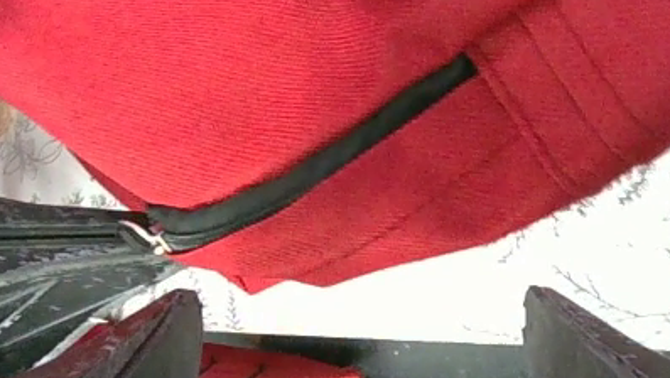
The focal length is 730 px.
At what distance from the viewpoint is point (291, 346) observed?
289 mm

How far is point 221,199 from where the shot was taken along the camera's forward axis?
0.601ft

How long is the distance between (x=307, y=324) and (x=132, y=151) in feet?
0.363

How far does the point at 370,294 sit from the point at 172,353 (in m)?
0.136

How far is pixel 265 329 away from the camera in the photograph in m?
0.287

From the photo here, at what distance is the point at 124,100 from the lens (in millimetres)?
187

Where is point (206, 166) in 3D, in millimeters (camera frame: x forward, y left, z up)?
(183, 32, 5)

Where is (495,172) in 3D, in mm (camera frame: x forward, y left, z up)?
(163, -36, 3)

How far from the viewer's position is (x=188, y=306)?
13.9 centimetres

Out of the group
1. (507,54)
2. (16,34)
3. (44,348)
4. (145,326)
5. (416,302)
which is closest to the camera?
(145,326)

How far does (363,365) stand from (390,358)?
0.012 metres

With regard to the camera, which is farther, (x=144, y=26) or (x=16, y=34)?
(x=16, y=34)

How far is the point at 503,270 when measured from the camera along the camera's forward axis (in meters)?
0.227

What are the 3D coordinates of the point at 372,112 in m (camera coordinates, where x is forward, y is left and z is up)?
(0.163, -0.008, 0.017)

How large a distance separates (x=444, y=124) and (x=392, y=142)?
1.3cm

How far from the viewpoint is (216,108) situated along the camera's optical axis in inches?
6.90

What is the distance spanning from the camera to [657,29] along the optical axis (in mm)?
141

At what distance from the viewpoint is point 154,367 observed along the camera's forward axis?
0.117 meters

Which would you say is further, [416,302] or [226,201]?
[416,302]

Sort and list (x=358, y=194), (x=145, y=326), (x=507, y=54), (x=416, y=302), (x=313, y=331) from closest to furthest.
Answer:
1. (x=145, y=326)
2. (x=507, y=54)
3. (x=358, y=194)
4. (x=416, y=302)
5. (x=313, y=331)

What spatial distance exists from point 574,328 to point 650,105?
5.8 centimetres

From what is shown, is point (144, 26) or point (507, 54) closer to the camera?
point (507, 54)

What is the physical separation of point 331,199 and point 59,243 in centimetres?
7.8
